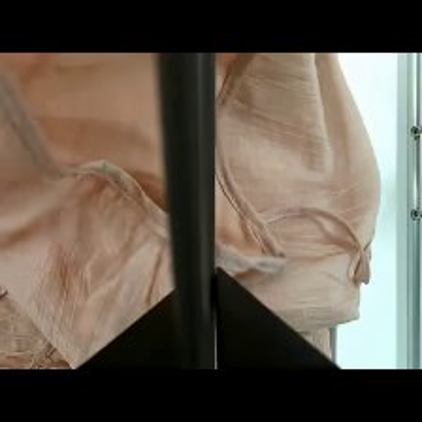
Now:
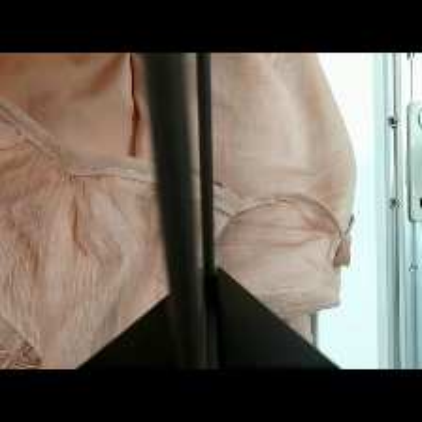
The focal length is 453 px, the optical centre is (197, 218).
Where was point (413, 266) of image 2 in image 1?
out of view
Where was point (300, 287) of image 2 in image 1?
[320, 301]
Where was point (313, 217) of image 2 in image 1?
[334, 232]
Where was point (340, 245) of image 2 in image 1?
[359, 262]
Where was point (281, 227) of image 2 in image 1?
[303, 241]
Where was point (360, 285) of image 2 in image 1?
[379, 299]
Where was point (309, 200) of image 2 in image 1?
[332, 215]
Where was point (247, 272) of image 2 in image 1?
[268, 284]
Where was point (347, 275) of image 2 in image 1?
[366, 289]
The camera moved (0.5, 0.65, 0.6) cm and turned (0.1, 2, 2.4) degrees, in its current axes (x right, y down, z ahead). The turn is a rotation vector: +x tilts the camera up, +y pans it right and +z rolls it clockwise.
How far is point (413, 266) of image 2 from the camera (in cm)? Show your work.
Match in image 1: out of view, so can't triangulate
Estimated depth ≈ 37.3 cm
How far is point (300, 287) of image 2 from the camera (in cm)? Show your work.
Match in image 1: (320, 301)
Lens distortion: small
With the camera's turn undone = (320, 301) rotated by (-0.1, -2, -2.4) degrees = (307, 296)
Shift in y = 296 − 287 = 9 px, too small to triangulate
Estimated depth ≈ 26.4 cm
